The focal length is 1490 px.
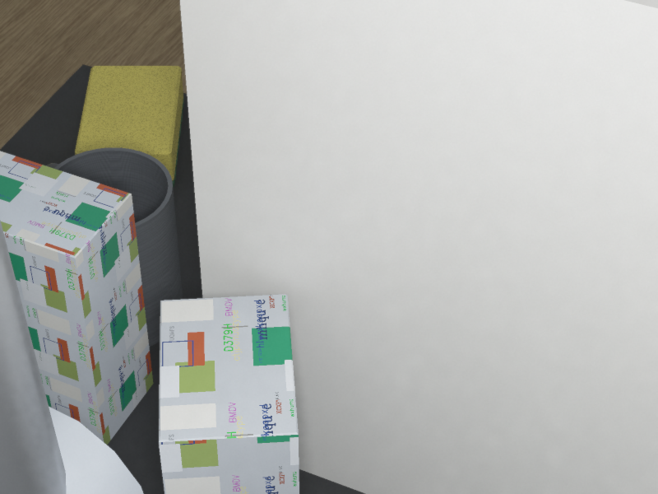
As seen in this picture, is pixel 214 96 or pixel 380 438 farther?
pixel 380 438

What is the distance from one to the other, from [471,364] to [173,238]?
0.261 m

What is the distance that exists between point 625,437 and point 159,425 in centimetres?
24.6

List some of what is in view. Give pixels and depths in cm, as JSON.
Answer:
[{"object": "box", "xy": [228, 397], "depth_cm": 77.1}]

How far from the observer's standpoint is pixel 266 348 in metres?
0.797

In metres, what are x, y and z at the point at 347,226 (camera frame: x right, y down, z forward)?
(0.010, -0.011, 0.778)

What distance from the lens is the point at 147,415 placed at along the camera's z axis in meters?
0.967

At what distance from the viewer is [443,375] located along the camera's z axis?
820 mm

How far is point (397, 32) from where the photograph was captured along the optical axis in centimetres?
68.4

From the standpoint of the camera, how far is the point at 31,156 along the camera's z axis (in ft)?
3.812

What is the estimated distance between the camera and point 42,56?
2492mm

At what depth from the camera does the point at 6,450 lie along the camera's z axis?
0.673 metres

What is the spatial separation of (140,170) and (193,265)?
0.100 meters

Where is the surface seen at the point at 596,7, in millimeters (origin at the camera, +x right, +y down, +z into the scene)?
(113, -101, 630)

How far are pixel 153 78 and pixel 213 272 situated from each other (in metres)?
0.365

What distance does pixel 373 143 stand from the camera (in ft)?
2.407

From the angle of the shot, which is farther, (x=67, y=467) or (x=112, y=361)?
(x=112, y=361)

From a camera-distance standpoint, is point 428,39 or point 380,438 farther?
point 380,438
